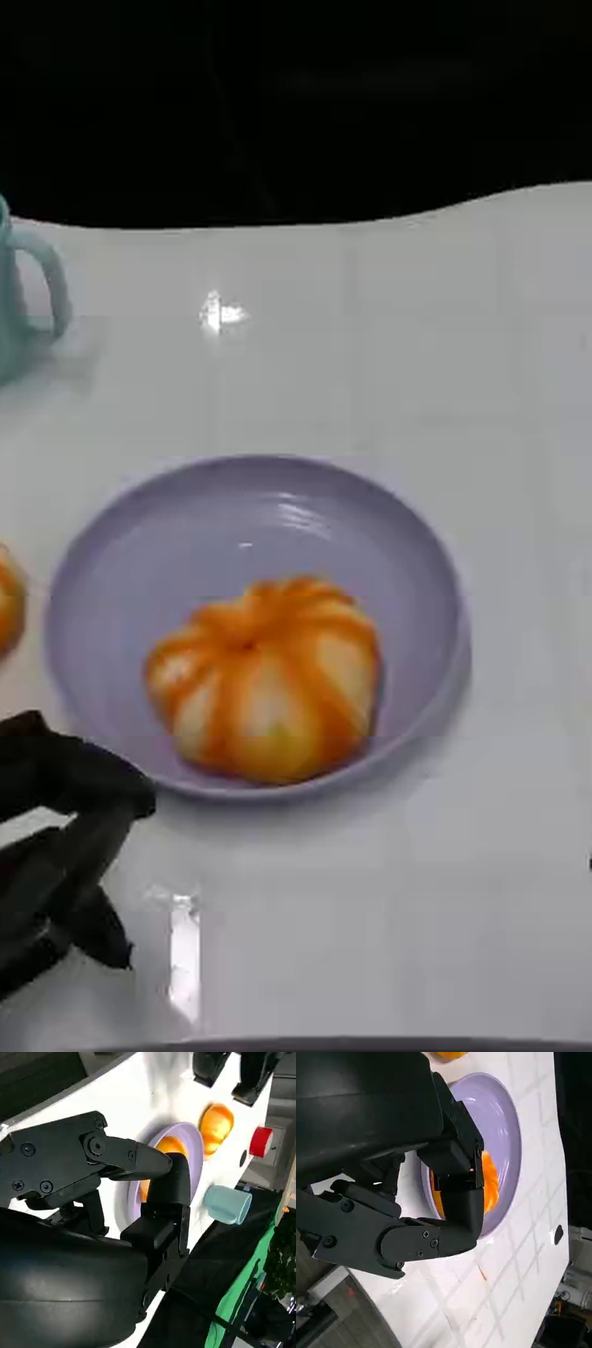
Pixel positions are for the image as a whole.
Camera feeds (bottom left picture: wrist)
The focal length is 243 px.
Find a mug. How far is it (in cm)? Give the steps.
Location: (228, 1205)
Edges: (203, 1199), (248, 1211)
Size in the image = √((248 − 203)² + (1211 − 1199)²) = 47 px
True size ≈ 11.2 cm
Distance from the camera = focal length × true size ÷ size in the image = 243 × 11.2 ÷ 47 = 57.9 cm
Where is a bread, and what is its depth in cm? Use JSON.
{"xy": [166, 1146], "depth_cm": 31.9}
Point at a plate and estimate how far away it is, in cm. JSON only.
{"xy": [191, 1135], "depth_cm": 38.4}
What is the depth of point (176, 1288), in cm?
97.6
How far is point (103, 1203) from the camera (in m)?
0.290
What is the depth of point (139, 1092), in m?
0.277
